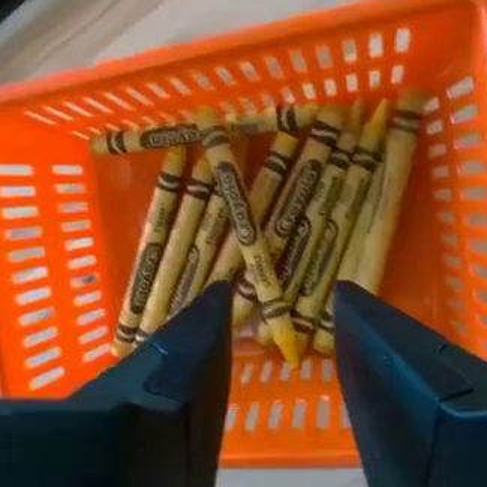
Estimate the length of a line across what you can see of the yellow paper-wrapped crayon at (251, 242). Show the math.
Actual span ≈ 9.0 cm
Endpoints: (204, 110), (294, 364)
Span in pixels = √((294 − 204)² + (364 − 110)²) = 269 px
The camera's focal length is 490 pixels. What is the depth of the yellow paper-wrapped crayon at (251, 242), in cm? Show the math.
Depth = focal length × actual span ÷ span in pixels = 490 × 9.0 ÷ 269 = 16.4 cm
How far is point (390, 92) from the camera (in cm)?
15.2
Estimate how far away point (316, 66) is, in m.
0.133
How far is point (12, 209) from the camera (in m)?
0.154
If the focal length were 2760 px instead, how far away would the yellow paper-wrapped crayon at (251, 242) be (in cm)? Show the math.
Depth = focal length × actual span ÷ span in pixels = 2760 × 9.0 ÷ 269 = 92.3 cm
